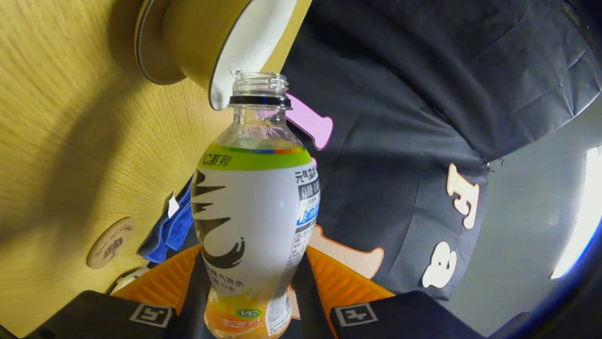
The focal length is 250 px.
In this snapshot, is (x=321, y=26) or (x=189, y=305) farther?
(x=321, y=26)

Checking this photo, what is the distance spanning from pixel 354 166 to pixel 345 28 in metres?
0.584

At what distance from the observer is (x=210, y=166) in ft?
0.264

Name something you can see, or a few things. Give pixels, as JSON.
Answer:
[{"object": "round cork coaster", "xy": [111, 243]}, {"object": "wooden counter", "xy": [19, 88]}, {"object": "labelled clear plastic water bottle", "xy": [256, 216]}]

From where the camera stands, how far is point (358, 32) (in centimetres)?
75.9

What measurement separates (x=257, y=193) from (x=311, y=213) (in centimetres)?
2.5

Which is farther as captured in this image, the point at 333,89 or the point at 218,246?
the point at 333,89

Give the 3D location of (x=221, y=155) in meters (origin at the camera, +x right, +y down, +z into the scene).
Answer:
(-0.028, -0.005, 0.082)

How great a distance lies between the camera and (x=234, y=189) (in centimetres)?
7.8

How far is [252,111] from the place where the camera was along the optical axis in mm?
90

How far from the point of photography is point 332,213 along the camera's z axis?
712mm

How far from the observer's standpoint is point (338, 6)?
0.710 m

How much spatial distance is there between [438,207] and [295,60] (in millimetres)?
844

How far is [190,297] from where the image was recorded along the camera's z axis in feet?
0.246

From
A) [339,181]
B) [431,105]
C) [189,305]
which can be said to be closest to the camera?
[189,305]

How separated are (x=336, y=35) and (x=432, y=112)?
0.538m

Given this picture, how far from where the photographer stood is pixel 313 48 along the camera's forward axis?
2.625 feet

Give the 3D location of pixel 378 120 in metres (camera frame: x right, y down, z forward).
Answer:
(0.288, -0.191, 0.834)
